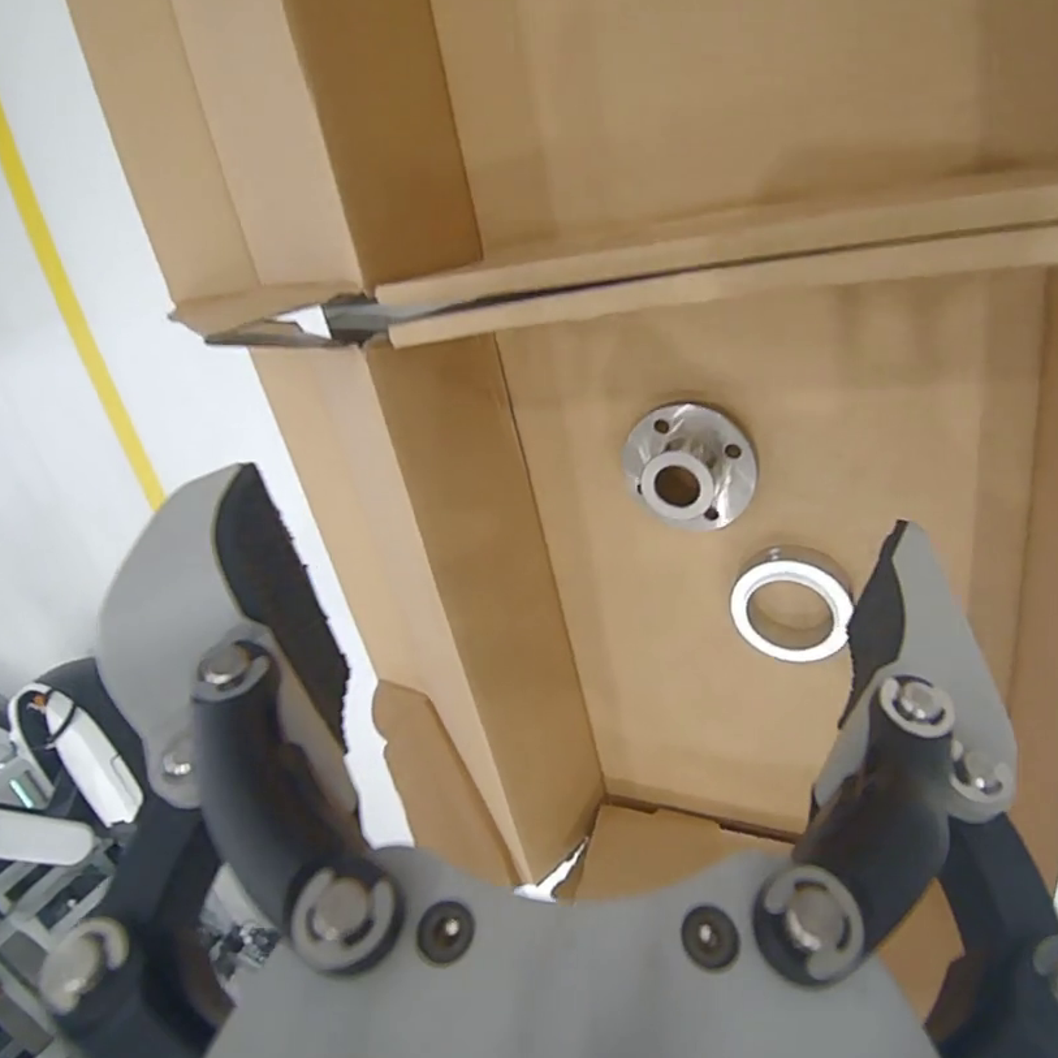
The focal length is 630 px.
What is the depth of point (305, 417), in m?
0.433
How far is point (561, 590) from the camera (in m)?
0.320
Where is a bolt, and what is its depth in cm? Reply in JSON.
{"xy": [813, 922], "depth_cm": 5.7}
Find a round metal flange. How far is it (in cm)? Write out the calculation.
Pixel: (692, 469)
Edges: (642, 417), (740, 515)
Apparent span = √((740 - 642)² + (515 - 417)²) = 139 px
Real span ≈ 5.6 cm
Distance = focal length × real span / apparent span = 630 × 5.6 / 139 = 25.4 cm
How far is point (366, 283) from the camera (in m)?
0.211
